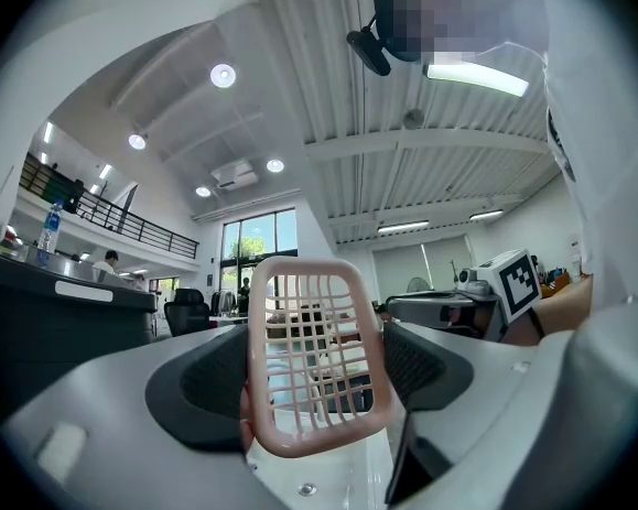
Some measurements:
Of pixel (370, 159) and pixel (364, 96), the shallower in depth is pixel (364, 96).
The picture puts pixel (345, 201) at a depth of 2.83 m.
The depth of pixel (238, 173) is 4.75 m.
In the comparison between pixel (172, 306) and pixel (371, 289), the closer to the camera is pixel (172, 306).
